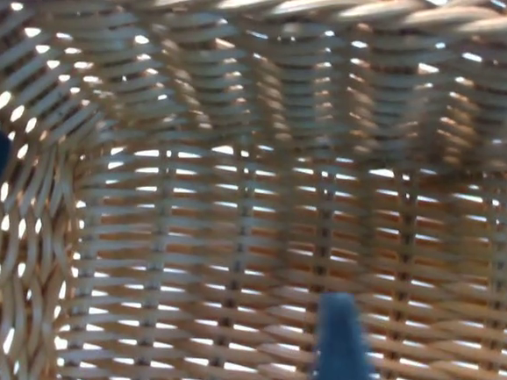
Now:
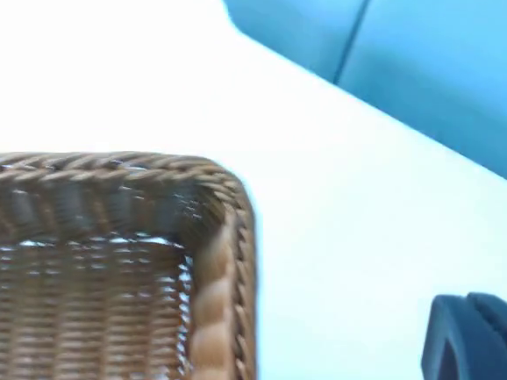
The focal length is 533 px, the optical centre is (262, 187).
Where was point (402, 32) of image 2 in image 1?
out of view
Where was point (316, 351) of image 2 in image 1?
out of view
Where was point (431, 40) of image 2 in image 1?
out of view
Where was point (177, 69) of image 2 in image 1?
out of view
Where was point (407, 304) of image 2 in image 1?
out of view
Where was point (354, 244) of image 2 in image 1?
out of view
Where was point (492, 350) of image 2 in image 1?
on the gripper
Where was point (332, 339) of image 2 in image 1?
out of view
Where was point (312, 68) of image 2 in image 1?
out of view
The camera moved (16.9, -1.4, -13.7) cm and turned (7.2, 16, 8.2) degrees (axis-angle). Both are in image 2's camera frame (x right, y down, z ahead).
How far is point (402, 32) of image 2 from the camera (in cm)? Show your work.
Same point in image 1: out of view, so can't triangulate
Depth ≈ 53.9 cm
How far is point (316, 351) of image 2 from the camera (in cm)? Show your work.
Same point in image 1: out of view, so can't triangulate
Depth ≈ 43.5 cm
